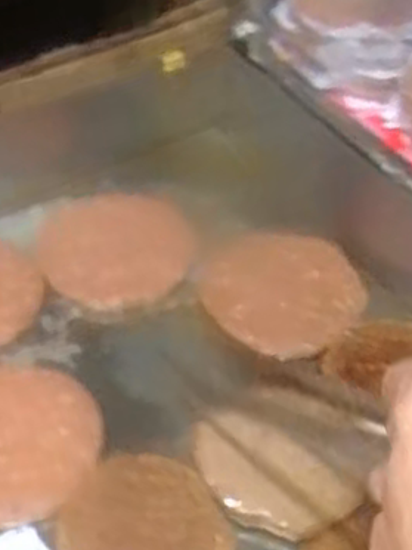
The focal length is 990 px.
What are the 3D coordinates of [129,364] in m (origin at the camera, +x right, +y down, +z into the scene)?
(-0.047, 0.054, 0.601)

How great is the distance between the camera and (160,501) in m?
0.52

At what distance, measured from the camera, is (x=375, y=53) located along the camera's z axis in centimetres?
64.3

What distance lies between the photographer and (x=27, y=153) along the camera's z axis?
669 millimetres

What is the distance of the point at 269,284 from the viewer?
24.81 inches

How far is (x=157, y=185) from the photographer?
2.344 ft

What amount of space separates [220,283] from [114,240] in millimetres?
77

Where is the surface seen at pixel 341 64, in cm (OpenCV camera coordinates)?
(8.8, -13.8, 65.1)

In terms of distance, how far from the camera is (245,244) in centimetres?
64.8

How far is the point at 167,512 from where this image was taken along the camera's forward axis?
1.697ft

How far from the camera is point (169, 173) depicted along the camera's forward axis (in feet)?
2.34

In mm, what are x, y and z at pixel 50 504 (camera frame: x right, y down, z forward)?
(-82, 122, 521)

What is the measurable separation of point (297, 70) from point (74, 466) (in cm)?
31.0

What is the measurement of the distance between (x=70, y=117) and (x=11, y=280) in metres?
0.13

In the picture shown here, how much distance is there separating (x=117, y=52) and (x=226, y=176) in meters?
0.12

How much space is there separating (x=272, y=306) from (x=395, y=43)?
0.608ft

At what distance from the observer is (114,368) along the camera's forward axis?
0.60 meters

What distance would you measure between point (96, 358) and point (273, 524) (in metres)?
0.15
